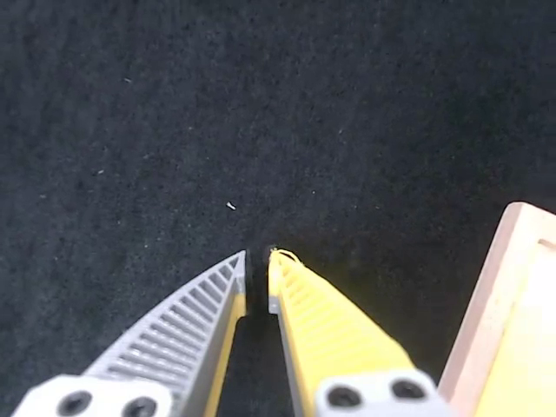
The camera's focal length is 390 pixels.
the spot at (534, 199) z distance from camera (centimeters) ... 14.2
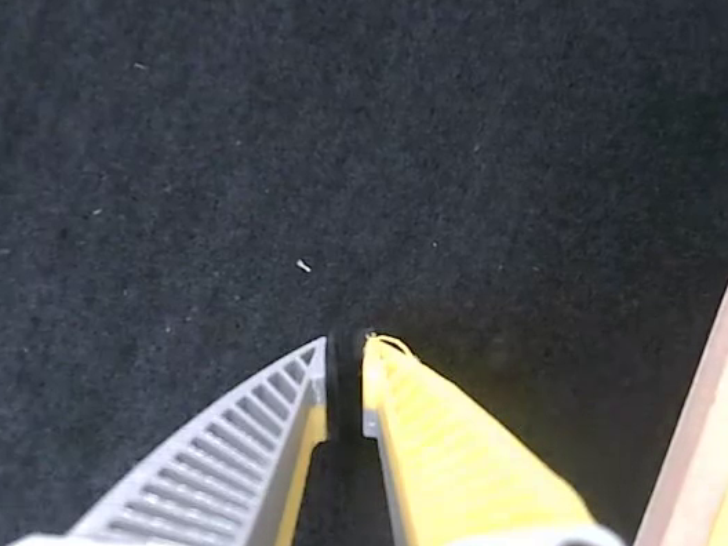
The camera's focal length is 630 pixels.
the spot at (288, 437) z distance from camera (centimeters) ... 10.2
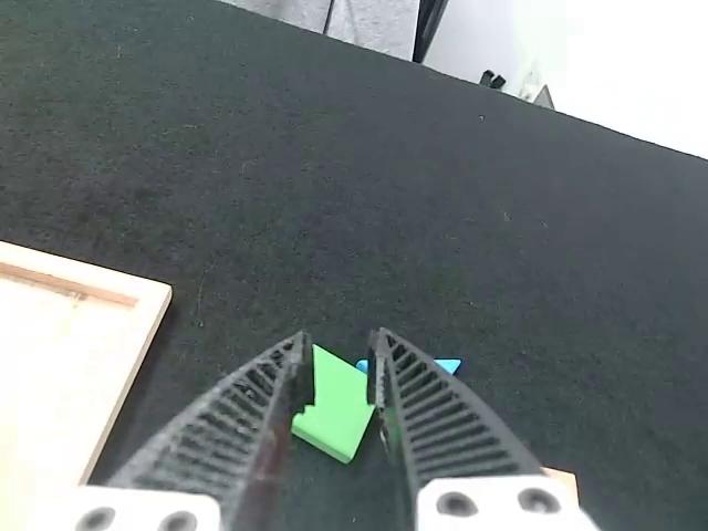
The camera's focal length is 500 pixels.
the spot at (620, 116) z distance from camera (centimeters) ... 70.9
